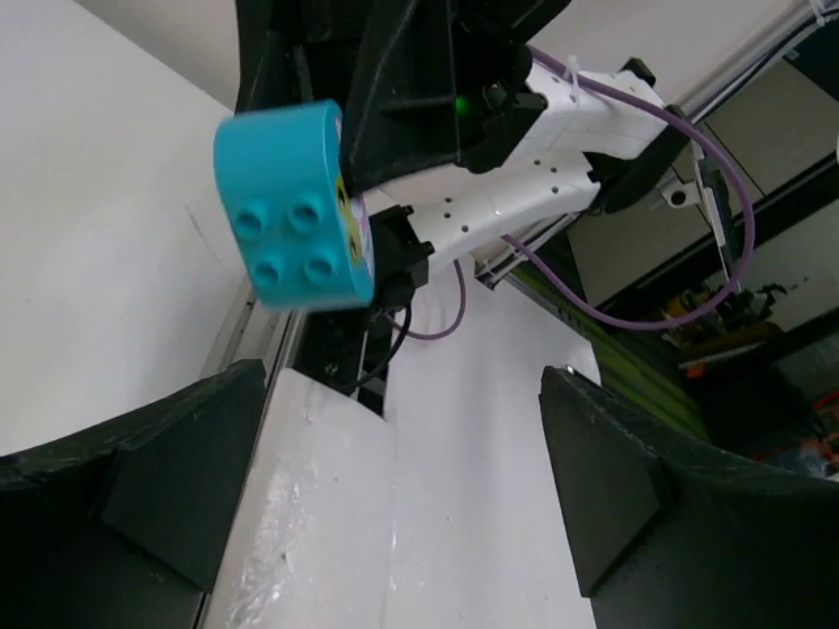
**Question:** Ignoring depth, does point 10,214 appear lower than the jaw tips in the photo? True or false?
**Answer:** False.

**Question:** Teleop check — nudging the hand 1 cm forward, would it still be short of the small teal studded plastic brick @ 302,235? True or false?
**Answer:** True.

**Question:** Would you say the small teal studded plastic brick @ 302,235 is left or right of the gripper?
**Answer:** left

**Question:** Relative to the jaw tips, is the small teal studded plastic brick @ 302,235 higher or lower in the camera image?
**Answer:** Higher.

